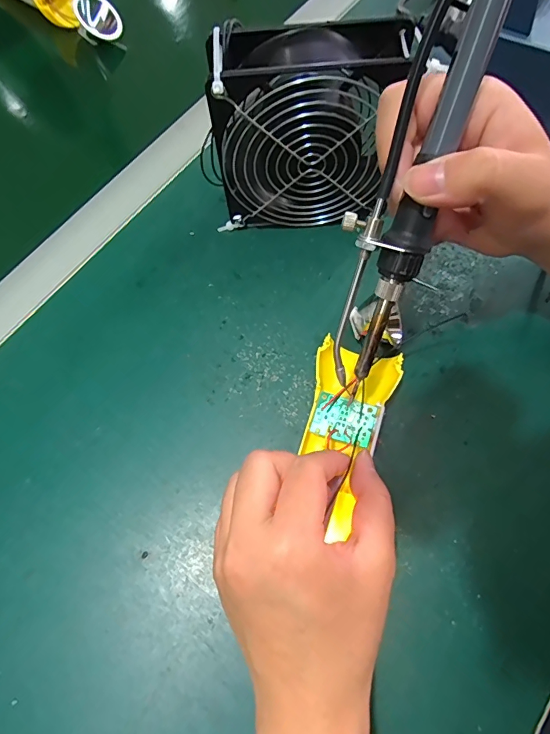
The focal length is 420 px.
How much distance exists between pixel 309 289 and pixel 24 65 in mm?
842

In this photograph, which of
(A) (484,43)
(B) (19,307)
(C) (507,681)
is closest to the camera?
(A) (484,43)

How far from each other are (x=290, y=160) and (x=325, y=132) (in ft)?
0.089

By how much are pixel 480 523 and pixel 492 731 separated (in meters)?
0.101

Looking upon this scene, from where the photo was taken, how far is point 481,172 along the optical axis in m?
0.161

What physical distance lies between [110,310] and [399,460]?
22.9cm

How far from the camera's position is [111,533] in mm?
260

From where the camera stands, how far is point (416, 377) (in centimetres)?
28.9

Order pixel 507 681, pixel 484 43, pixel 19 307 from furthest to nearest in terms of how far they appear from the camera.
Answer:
pixel 19 307, pixel 507 681, pixel 484 43

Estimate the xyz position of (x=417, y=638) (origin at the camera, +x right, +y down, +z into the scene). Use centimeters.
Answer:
(7.8, 14.9, 23.3)

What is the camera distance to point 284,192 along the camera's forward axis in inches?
11.80

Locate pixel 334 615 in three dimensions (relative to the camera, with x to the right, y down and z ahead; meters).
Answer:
(0.024, 0.102, 0.174)

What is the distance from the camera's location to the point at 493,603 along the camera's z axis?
0.238m

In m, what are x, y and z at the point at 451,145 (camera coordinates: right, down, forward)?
(0.072, -0.090, 0.173)

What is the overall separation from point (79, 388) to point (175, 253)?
0.405 feet

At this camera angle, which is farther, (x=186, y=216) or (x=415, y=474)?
(x=186, y=216)

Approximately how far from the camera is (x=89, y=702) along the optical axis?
23.1cm

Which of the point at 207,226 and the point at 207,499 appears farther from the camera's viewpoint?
the point at 207,226

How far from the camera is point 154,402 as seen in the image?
28.9cm

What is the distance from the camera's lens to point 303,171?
0.927 ft

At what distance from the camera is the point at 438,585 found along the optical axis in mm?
242

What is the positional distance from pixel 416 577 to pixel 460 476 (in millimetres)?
65

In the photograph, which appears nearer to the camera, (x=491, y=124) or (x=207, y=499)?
(x=491, y=124)
